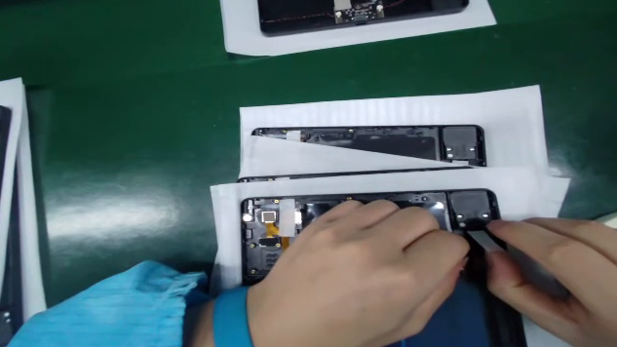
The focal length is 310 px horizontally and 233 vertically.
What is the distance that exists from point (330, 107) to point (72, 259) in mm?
248

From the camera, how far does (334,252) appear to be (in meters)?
0.151

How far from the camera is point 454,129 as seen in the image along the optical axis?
0.214 metres

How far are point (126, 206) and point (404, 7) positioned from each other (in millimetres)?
293

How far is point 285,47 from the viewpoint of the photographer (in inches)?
9.35

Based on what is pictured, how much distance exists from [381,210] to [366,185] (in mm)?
36

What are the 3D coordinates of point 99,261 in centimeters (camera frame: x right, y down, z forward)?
(-15.8, 8.8, 23.6)

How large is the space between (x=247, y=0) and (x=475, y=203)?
10.44 inches

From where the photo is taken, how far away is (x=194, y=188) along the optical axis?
0.233 m

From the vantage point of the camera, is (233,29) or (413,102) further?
(233,29)

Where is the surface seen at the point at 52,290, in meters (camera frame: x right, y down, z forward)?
(-0.198, 0.120, 0.241)

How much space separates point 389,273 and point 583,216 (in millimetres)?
166

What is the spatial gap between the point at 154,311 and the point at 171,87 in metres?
0.209

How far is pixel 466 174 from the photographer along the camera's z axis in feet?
0.660

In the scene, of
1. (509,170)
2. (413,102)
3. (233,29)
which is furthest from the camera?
(233,29)

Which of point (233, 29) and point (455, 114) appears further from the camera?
point (233, 29)

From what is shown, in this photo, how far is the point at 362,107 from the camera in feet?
0.730

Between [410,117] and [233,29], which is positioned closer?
[410,117]

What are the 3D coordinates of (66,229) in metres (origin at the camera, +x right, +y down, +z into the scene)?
(-0.190, 0.058, 0.241)

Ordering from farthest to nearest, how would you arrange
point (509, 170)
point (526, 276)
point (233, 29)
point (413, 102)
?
point (233, 29) > point (413, 102) > point (509, 170) > point (526, 276)

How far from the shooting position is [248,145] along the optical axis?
22.4cm

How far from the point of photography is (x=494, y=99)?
0.208 metres

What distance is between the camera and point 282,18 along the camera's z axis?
9.60 inches
